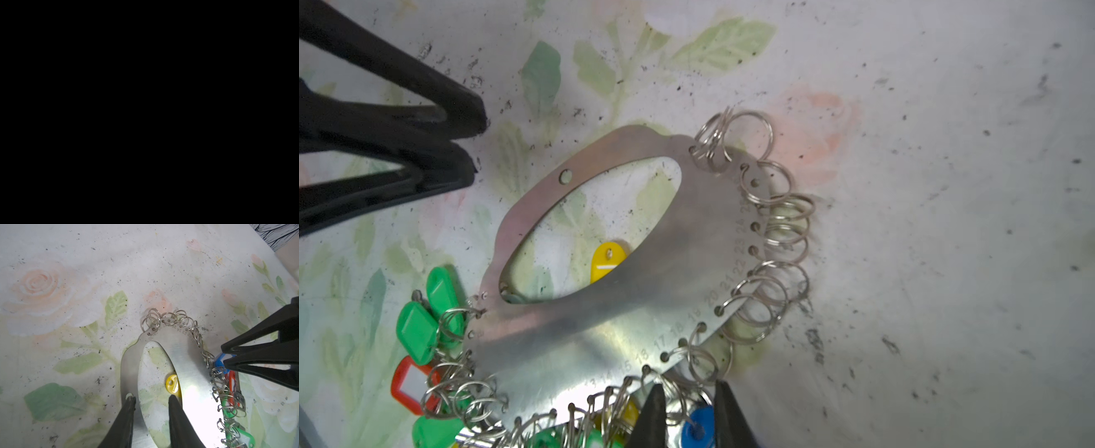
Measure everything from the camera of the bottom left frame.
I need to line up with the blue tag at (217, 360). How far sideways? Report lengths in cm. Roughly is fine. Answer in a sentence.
Relative to the jaws, the side-to-side position of the blue tag at (217, 360) is 10 centimetres right.

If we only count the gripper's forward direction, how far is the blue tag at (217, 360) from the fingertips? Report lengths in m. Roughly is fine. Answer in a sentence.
Along where the gripper points, the separation between its tips and the blue tag at (217, 360) is 0.09 metres.

